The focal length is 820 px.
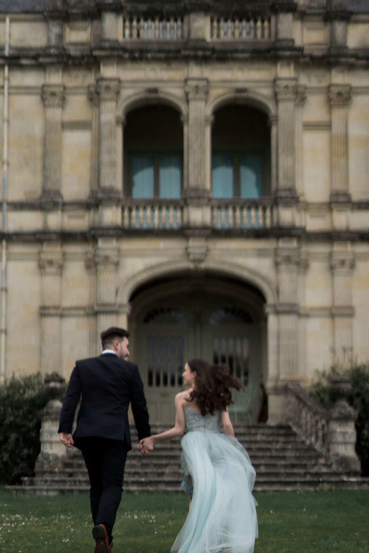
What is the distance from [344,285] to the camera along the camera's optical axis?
1894cm

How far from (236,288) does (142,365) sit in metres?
3.08

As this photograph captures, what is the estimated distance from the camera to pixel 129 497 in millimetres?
12707

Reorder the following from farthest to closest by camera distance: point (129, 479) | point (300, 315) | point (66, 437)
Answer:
point (300, 315), point (129, 479), point (66, 437)

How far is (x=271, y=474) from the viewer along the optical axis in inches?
577

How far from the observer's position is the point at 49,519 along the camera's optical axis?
10150mm

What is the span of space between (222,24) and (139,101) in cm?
274

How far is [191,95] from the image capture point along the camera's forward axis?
1929 cm

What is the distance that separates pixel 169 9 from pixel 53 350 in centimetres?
855

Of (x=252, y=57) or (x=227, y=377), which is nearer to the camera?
(x=227, y=377)

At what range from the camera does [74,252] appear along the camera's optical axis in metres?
19.1

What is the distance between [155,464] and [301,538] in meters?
6.87

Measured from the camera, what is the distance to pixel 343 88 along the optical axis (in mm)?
19621

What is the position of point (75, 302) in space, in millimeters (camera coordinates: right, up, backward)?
(-2520, -600, -18885)

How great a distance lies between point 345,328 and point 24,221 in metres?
7.85

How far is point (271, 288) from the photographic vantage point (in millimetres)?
18717

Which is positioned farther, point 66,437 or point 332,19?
point 332,19

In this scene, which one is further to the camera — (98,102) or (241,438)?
(98,102)

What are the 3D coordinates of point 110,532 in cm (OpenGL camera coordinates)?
(-61, -211, -673)

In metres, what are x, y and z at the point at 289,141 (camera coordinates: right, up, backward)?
(2.46, 3.16, -19.23)

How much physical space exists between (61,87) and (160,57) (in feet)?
8.06

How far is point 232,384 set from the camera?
694cm

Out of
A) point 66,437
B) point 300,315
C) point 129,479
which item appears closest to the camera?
point 66,437
